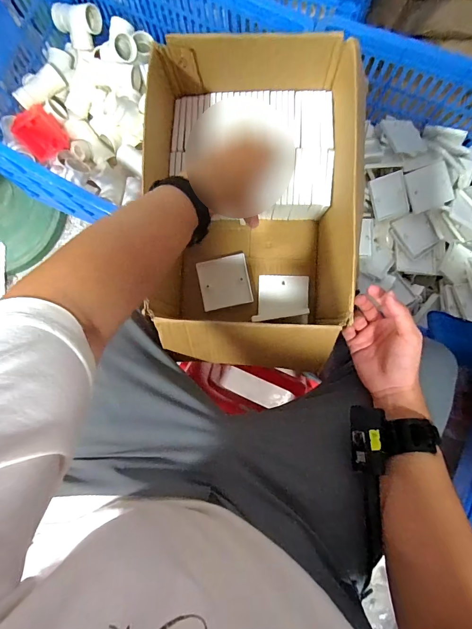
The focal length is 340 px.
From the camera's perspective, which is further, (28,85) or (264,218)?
(28,85)

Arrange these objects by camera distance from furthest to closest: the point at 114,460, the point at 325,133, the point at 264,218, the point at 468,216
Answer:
the point at 468,216, the point at 264,218, the point at 325,133, the point at 114,460

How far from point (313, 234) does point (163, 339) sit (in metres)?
0.31

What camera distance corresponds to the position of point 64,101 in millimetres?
809

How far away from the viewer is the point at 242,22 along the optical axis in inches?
25.57

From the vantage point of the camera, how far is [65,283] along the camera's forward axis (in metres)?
0.22

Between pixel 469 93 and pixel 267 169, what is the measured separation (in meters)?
0.47

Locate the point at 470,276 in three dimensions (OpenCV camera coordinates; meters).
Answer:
(0.489, -0.078, 0.700)

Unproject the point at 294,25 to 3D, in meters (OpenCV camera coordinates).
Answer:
(0.114, -0.558, 0.648)

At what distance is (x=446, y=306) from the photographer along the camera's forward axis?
70.1 centimetres

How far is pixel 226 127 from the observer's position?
467 mm

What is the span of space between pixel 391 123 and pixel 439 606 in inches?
31.54

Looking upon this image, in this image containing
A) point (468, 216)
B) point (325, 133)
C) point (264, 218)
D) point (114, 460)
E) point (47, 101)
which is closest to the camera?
point (114, 460)

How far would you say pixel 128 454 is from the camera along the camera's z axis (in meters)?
0.39

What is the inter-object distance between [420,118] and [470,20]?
0.39 metres

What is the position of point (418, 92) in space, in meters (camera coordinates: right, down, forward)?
(0.351, -0.427, 0.646)

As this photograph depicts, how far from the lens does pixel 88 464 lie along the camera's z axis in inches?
14.47

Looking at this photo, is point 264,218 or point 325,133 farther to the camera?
point 264,218

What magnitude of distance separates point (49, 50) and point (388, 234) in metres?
0.90

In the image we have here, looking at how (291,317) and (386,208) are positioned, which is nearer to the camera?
(291,317)

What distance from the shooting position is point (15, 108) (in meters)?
0.78

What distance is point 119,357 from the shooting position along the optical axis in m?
0.43

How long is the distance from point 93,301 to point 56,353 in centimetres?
5.5
